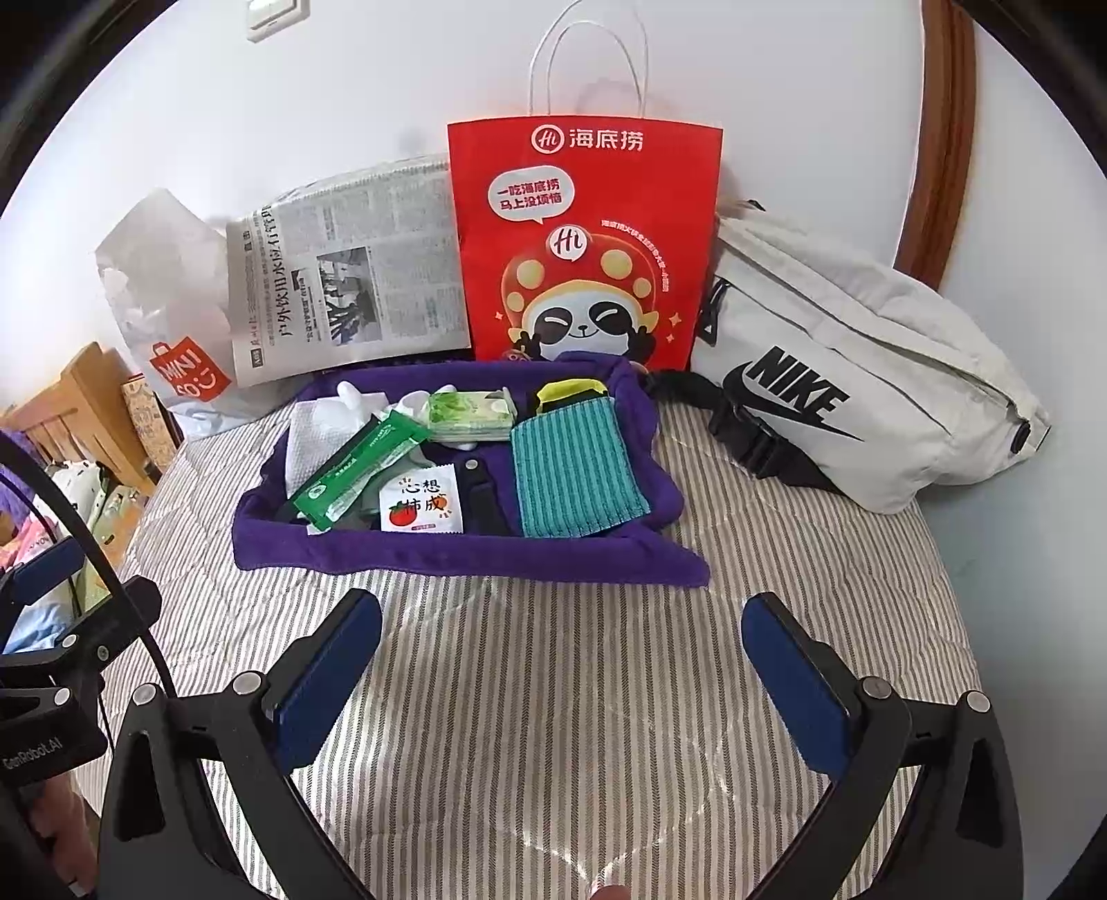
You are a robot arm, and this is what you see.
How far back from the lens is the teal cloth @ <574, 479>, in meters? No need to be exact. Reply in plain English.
From the viewpoint of this photo, the teal cloth @ <574, 479> is 0.31 m away.
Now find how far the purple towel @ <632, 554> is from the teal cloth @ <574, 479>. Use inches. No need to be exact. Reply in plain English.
The actual distance between the teal cloth @ <574, 479> and the purple towel @ <632, 554> is close to 3 in.
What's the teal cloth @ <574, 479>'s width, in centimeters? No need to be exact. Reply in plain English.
From the image, the width of the teal cloth @ <574, 479> is estimated at 9 cm.
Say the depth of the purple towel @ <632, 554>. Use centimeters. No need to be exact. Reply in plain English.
The purple towel @ <632, 554> is at a depth of 28 cm.
